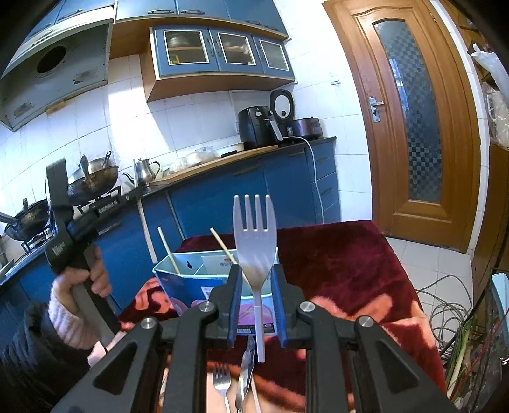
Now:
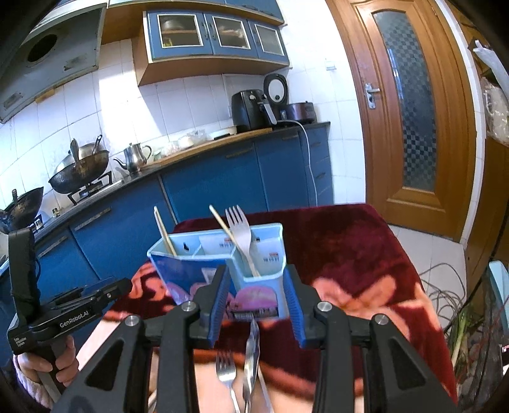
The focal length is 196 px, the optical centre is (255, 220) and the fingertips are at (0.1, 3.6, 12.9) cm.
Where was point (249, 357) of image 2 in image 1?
[244, 369]
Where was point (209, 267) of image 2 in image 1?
[209, 287]
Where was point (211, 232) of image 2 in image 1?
[212, 252]
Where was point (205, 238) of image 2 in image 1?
[207, 257]
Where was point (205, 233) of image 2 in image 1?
[207, 252]
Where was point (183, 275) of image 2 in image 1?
[185, 292]
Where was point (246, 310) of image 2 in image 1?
[243, 326]
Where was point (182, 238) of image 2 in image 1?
[185, 257]
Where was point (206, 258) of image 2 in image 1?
[206, 277]
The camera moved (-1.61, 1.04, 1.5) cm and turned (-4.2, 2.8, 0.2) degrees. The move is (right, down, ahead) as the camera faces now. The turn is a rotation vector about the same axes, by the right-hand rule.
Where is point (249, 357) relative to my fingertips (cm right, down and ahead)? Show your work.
Match in image 1: (244, 369)
Lens distortion: too large to triangulate
Estimated depth ~ 19.3 cm
Right of the camera ~ -0.7 cm
Down from the camera ~ 16.5 cm
From the fingertips = (right, down, depth) - fingertips = (-0.7, 16.5, 19.3) - (0.1, 3.6, 12.9) = (-0.8, 12.9, 6.4) cm
Between the fingers? no
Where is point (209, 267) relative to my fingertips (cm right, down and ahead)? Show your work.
Match in image 1: (209, 287)
Lens distortion: too large to triangulate
Estimated depth ~ 20.9 cm
Right of the camera ~ -5.0 cm
Down from the camera ~ 5.2 cm
From the fingertips = (right, down, depth) - fingertips = (-5.0, 5.2, 20.9) - (0.1, 3.6, 12.9) = (-5.1, 1.6, 8.0) cm
Between the fingers? no
